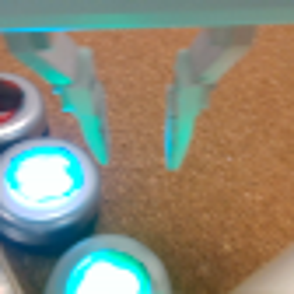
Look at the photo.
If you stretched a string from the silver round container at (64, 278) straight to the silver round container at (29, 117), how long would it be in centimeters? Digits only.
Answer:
11.4
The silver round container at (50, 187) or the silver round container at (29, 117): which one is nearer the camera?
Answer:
silver round container at (50, 187)
